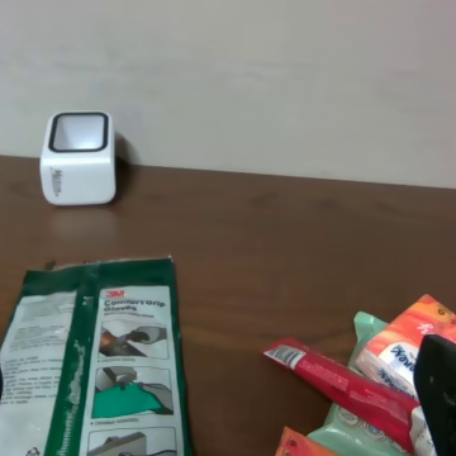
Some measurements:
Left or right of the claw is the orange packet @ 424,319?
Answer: right
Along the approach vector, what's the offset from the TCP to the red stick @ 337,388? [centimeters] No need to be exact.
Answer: 13
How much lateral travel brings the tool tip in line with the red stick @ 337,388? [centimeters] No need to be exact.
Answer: right by 9
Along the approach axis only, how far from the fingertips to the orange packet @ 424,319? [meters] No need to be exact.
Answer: 0.15
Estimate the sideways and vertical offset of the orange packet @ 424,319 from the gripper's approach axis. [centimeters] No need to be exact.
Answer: right by 15; down by 10
